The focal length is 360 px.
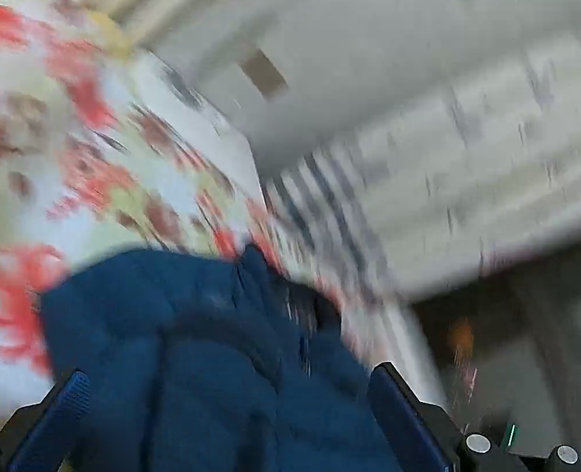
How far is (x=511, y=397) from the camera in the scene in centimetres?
130.1

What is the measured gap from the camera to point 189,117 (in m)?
0.956

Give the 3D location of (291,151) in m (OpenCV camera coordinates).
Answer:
(0.008, -0.331, 1.378)

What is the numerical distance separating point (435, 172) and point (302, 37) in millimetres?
596

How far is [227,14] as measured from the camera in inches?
37.16

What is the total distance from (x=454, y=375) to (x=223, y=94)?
4.964 feet

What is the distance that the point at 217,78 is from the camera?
1091 mm

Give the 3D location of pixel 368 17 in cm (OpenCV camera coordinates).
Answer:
(29.2, -73.9, 103.2)

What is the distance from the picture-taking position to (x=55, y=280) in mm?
192

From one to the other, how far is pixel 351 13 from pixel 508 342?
139.9cm

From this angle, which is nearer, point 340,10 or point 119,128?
point 119,128

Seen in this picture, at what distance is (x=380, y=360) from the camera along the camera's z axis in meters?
0.770

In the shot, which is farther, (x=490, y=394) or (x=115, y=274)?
(x=490, y=394)

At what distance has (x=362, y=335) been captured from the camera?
28.90 inches

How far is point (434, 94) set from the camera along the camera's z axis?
3.545ft

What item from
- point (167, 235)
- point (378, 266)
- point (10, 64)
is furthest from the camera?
point (378, 266)

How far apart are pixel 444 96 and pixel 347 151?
0.401 metres

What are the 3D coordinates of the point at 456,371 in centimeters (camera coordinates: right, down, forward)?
(79.1, 58.6, 144.2)

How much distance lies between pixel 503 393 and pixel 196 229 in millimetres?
1610

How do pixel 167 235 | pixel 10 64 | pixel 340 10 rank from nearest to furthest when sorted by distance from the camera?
1. pixel 10 64
2. pixel 167 235
3. pixel 340 10

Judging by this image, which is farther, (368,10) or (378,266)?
(368,10)

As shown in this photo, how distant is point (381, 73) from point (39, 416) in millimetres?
1365

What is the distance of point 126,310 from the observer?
0.193 meters
